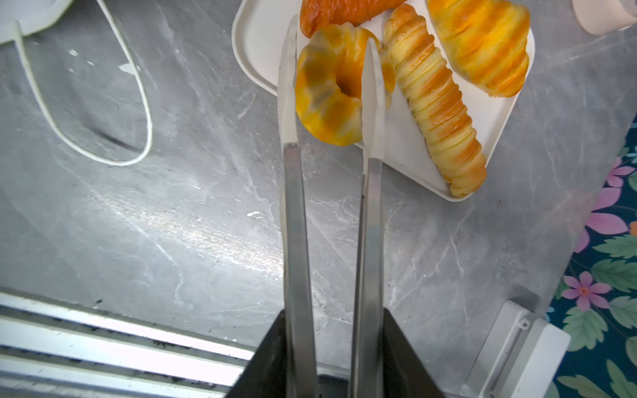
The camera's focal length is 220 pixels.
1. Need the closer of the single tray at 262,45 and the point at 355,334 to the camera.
point at 355,334
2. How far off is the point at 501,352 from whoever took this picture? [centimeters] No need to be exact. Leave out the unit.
32
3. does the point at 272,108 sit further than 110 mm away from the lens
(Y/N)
Y
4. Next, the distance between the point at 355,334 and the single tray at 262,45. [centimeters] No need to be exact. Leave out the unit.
22
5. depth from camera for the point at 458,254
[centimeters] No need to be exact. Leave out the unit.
30
